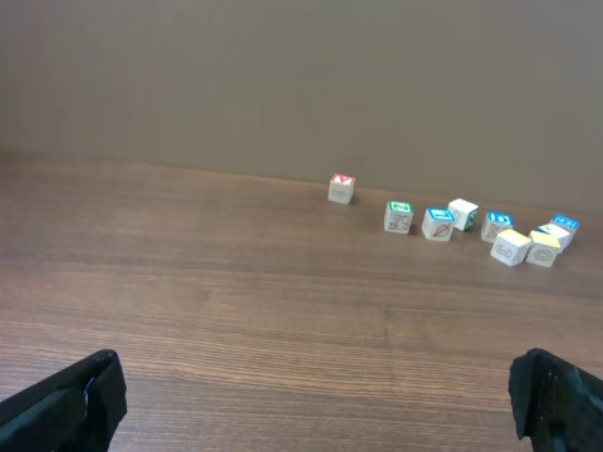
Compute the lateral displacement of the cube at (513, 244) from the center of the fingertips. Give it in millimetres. right: 218 mm
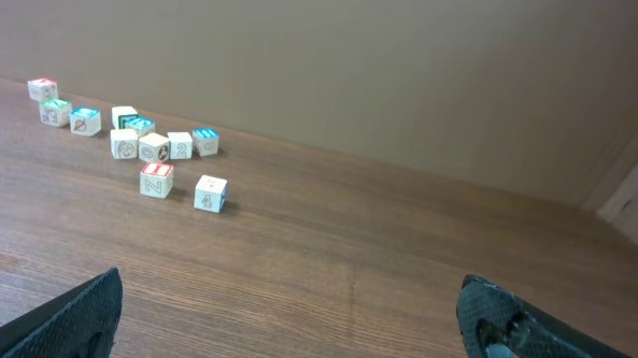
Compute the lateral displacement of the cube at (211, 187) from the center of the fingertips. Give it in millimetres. left: 92 mm
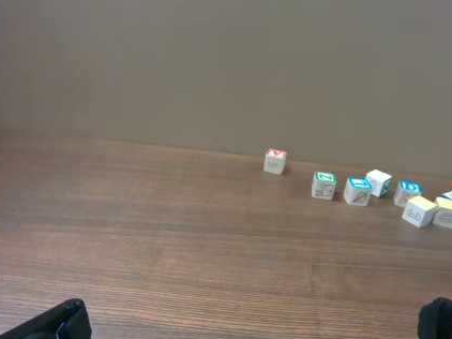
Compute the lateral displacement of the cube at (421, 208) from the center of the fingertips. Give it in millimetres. right: 218 mm
